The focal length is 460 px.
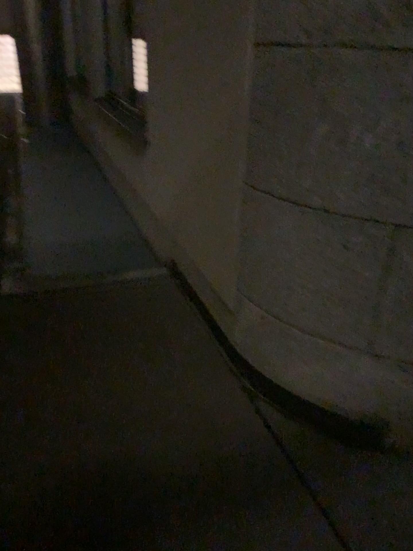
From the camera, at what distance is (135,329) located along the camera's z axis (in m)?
2.59

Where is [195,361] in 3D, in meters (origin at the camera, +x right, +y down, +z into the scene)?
(-0.05, 0.47, 2.34)

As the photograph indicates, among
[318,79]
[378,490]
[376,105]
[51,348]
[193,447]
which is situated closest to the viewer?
[376,105]

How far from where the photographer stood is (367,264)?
5.18ft

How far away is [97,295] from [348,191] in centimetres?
186

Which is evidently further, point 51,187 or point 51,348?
point 51,187

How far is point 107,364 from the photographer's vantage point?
2311mm

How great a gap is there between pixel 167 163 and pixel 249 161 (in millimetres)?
1164

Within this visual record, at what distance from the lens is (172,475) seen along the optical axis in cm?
173

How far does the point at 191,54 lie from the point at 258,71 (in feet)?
2.39

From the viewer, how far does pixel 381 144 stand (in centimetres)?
140

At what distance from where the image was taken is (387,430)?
1818 millimetres

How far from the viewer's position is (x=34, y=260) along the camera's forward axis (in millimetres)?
3316

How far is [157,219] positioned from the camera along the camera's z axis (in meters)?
3.35

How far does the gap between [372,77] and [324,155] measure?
27 cm

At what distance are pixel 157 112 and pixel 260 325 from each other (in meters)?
1.74

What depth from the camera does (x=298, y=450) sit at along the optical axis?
1835mm

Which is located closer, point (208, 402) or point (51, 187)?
point (208, 402)

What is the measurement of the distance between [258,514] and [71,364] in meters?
1.18

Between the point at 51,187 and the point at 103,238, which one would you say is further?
the point at 51,187

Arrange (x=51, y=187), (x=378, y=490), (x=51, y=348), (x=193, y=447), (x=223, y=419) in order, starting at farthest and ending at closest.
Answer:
1. (x=51, y=187)
2. (x=51, y=348)
3. (x=223, y=419)
4. (x=193, y=447)
5. (x=378, y=490)

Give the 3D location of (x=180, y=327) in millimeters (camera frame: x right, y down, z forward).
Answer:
(-142, 329, 2613)

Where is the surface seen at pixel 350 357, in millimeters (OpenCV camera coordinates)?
(556, 337, 1757)
